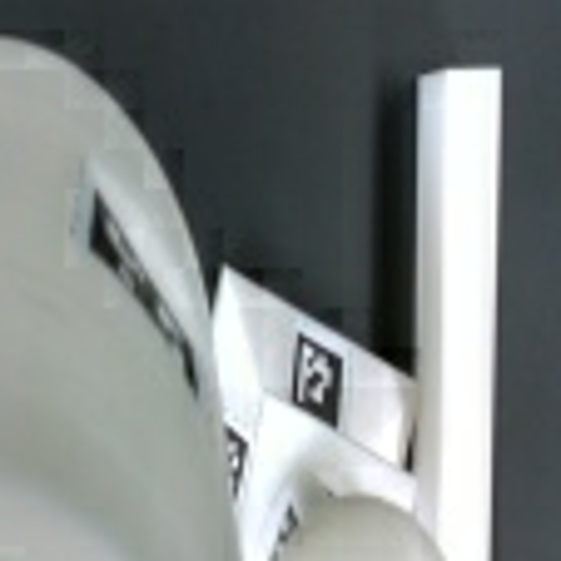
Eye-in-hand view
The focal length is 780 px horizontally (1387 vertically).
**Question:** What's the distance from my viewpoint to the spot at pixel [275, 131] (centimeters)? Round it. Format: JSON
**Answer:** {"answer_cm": 32}

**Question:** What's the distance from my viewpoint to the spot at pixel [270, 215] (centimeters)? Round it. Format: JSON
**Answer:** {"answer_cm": 32}

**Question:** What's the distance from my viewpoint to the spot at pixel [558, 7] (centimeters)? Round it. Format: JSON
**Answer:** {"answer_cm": 34}

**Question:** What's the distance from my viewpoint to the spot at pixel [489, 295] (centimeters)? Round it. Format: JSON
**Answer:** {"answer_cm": 31}

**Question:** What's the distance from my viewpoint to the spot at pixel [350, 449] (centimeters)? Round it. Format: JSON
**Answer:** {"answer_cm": 27}

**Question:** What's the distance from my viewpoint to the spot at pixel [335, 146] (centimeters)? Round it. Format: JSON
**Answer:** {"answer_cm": 33}

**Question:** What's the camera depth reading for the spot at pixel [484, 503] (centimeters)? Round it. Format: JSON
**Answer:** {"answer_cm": 31}

